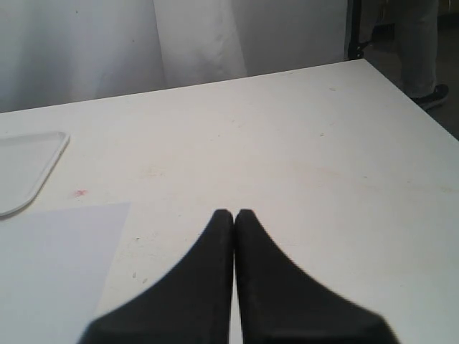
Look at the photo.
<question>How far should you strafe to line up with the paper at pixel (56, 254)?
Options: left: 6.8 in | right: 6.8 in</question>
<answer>left: 6.8 in</answer>
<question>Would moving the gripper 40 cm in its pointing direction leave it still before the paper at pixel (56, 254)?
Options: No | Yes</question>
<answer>No</answer>
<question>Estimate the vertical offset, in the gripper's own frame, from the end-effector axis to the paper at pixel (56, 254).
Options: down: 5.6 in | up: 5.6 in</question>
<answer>down: 5.6 in</answer>
